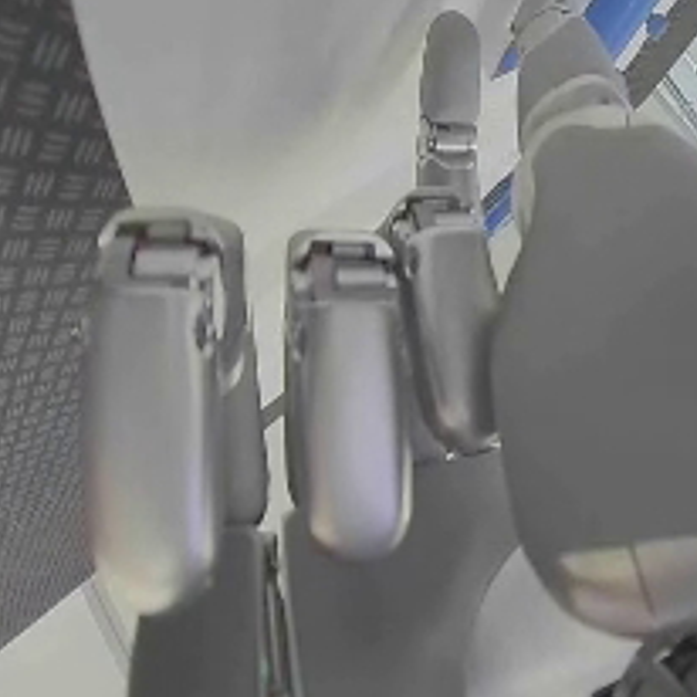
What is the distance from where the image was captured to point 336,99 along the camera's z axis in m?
0.116

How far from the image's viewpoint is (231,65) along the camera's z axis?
8.7cm

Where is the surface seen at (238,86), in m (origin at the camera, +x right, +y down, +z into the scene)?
(-0.026, -0.043, 0.093)

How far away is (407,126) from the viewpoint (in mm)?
154

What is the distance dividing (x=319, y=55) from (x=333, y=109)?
0.022 m

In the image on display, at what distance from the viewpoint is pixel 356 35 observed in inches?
3.90

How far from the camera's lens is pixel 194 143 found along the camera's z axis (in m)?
0.100

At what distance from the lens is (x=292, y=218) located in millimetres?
158

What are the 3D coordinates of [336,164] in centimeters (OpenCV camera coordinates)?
(-0.5, -4.7, 14.6)

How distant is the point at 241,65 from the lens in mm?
88

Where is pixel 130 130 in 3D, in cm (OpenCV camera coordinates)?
(-4.6, -3.1, 8.6)

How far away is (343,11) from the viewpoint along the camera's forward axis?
0.297ft

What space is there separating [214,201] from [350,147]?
0.152 feet

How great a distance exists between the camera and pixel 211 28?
77 millimetres
